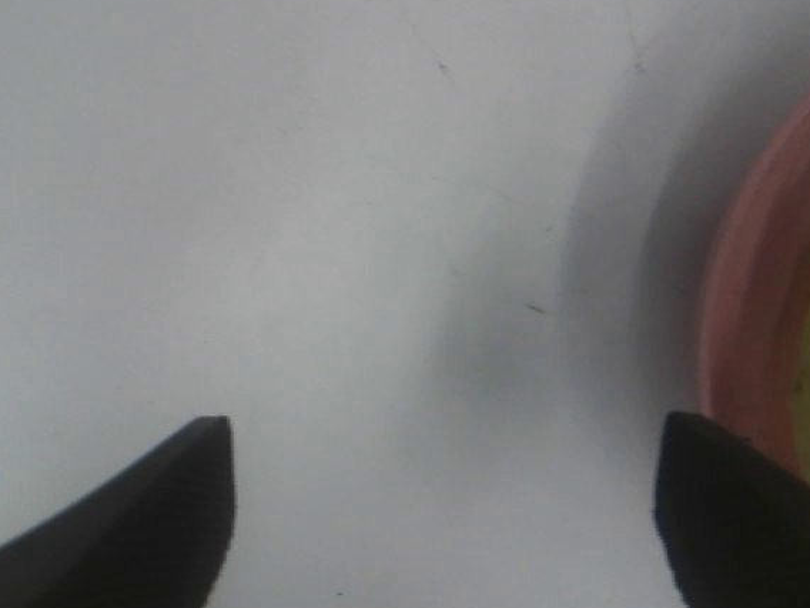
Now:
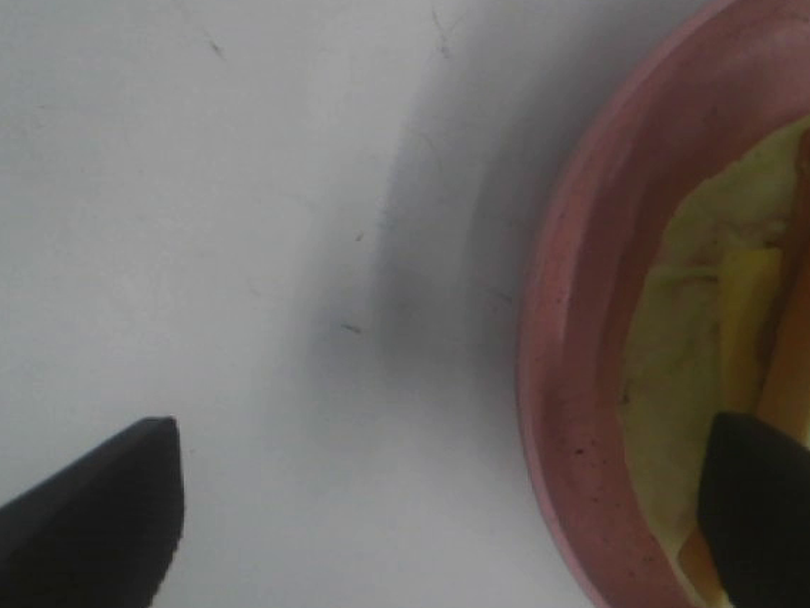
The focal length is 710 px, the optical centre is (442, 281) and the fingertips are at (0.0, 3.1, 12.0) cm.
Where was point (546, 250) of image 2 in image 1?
[726, 244]
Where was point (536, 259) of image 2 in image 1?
[714, 253]
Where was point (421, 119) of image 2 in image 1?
[612, 126]
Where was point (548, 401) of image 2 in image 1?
[719, 390]
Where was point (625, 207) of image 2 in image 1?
[809, 209]
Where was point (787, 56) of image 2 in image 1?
out of view
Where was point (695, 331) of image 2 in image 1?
out of view
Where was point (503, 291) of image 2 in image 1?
[676, 283]
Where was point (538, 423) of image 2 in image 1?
[710, 410]
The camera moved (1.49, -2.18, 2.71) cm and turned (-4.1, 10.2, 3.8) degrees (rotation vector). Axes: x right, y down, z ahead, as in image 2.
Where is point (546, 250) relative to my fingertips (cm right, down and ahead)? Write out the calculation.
In image 1: (726, 244)
Lens distortion: small
Without the rotation = (726, 244) rotated by (4.1, -10.2, -3.8) degrees = (585, 182)
Disparity in y = 182 - 250 = -68 px
Pixels from centre = 182 - 281 = -99 px
Depth = (focal length * move down - pixels from centre * move ahead) / disparity = (710 * (-2.18) - (-99) * 2.71) / (-68) = (-1547.8 - (-268.29)) / (-68) = -1279.51 / (-68) = 18.8 cm
Right of the camera = (x - centre x) * depth / focal length = (546 - 442) * 18.8 / 710 = 2.8 cm
Down from the camera = (y - centre y) * depth / focal length = (250 - 281) * 18.8 / 710 = -0.8 cm
From the fingertips = (right, down, depth) - fingertips = (2.8, -0.8, 18.8) - (0.0, 3.1, 12.0) = (2.8, -3.9, 6.8) cm
Between the fingers? no
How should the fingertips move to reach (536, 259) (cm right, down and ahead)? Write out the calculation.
In image 1: (714, 253)
Lens distortion: small
Without the rotation = (714, 253) rotated by (4.1, -10.2, -3.8) degrees = (574, 191)
Disparity in y = 191 - 259 = -68 px
Pixels from centre = 191 - 281 = -90 px
Depth = (focal length * move down - pixels from centre * move ahead) / disparity = (710 * (-2.18) - (-90) * 2.71) / (-68) = (-1547.8 - (-243.9)) / (-68) = -1303.9 / (-68) = 19.2 cm
Right of the camera = (x - centre x) * depth / focal length = (536 - 442) * 19.2 / 710 = 2.5 cm
Down from the camera = (y - centre y) * depth / focal length = (259 - 281) * 19.2 / 710 = -0.6 cm
From the fingertips = (right, down, depth) - fingertips = (2.5, -0.6, 19.2) - (0.0, 3.1, 12.0) = (2.5, -3.7, 7.2) cm
Between the fingers? no
